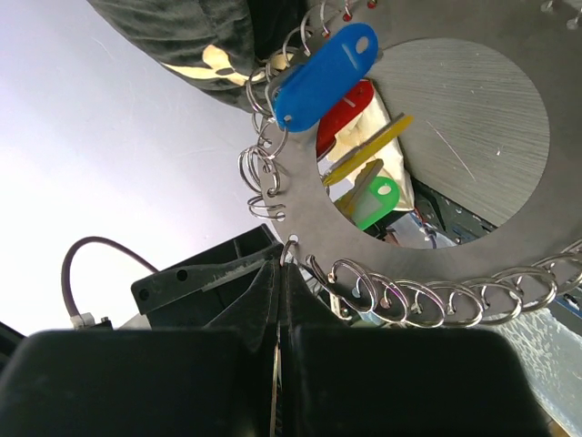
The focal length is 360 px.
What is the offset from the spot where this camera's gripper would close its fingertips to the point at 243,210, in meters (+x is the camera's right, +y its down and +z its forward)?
(-0.102, -0.047, 0.722)

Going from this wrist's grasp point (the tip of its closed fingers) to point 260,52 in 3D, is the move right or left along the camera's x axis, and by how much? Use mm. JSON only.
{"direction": "left", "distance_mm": 31}

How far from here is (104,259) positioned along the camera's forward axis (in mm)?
838

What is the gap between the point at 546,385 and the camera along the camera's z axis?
0.031m

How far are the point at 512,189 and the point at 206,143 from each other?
24.32 inches

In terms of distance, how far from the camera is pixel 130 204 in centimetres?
79.4

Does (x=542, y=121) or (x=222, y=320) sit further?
(x=542, y=121)

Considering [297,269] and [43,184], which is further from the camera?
[43,184]

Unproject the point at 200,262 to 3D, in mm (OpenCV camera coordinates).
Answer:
(-59, 27, 246)

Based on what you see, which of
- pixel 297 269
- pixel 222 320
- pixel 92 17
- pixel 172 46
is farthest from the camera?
pixel 92 17

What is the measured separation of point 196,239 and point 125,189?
0.652 ft

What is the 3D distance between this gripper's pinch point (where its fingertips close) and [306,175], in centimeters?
4.0

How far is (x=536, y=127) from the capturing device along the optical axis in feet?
0.772

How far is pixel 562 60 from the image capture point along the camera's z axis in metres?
0.122

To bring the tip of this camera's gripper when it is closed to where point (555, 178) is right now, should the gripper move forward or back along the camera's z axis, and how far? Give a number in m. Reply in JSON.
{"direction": "back", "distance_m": 0.019}

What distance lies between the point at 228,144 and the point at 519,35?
710 mm

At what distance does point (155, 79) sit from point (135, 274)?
46.1 centimetres

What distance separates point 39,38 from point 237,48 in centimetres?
46.6

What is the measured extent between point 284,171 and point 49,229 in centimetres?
80.6

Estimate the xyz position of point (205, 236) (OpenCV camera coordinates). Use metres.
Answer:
(-0.196, 0.033, 0.875)

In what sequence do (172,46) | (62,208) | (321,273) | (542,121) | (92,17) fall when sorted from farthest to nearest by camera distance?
1. (62,208)
2. (92,17)
3. (172,46)
4. (542,121)
5. (321,273)

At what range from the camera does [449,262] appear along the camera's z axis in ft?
0.445

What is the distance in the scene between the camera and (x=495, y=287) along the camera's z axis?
0.410 feet

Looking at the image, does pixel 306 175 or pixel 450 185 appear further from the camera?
pixel 450 185

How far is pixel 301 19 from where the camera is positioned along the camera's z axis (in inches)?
18.41

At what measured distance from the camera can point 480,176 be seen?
13.62 inches

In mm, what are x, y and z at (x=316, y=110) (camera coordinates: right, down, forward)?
(12, -44, 139)
